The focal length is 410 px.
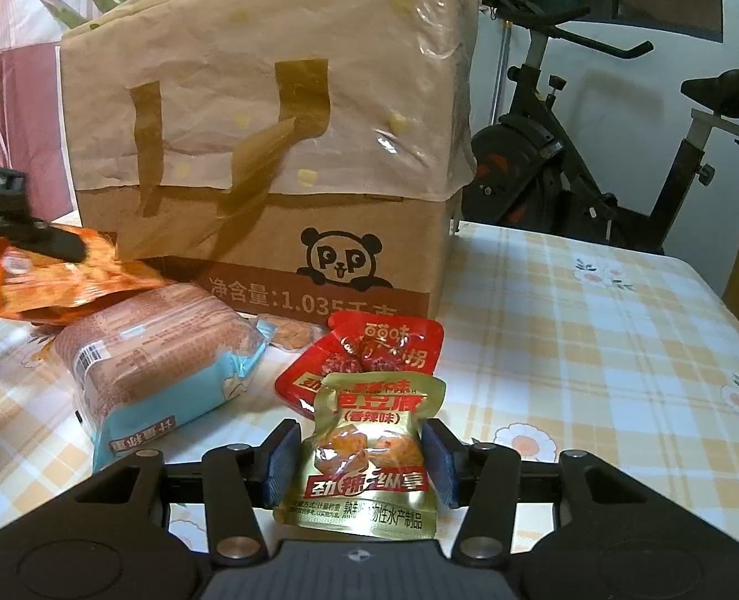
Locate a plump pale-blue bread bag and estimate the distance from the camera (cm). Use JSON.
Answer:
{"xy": [157, 366], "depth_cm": 16.0}

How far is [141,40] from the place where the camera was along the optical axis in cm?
19.2

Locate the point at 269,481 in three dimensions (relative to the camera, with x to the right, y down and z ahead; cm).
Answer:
(-2.3, 4.2, 8.8)

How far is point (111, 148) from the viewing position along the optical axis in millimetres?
237

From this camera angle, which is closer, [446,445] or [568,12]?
[446,445]

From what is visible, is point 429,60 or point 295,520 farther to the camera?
point 429,60

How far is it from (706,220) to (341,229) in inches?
46.92

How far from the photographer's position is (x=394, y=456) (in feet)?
0.38

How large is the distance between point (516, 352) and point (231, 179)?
0.634 ft

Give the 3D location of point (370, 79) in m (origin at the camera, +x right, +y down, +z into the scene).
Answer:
(0.001, -0.105, 0.176)

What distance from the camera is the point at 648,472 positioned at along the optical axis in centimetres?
14.9

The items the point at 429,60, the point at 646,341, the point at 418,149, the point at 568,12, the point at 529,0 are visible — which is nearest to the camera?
the point at 429,60

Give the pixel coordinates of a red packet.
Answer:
(363,360)

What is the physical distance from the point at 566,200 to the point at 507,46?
0.78 meters

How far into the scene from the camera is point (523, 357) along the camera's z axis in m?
0.23

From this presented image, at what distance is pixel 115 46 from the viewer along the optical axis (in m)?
0.20

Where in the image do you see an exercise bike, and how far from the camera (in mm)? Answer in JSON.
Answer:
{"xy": [560, 135], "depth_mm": 1066}

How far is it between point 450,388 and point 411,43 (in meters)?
0.17

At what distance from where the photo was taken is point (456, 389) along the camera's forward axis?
208 millimetres

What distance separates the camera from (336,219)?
0.22 m

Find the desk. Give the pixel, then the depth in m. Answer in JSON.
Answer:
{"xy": [613, 349], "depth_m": 0.236}
